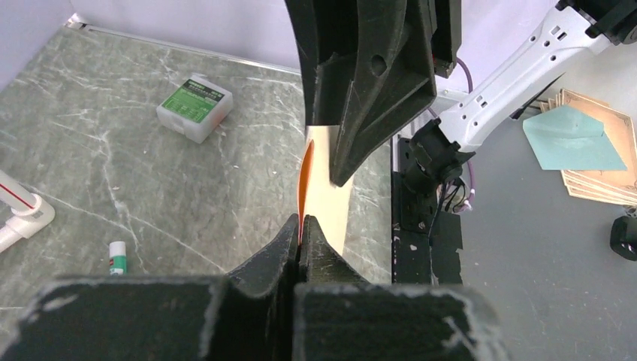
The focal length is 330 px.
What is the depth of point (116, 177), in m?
0.52
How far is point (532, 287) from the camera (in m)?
0.54
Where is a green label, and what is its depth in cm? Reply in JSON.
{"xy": [194, 107], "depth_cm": 55.9}
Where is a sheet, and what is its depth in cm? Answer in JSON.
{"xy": [330, 188], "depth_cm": 19.0}
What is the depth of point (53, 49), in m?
0.63
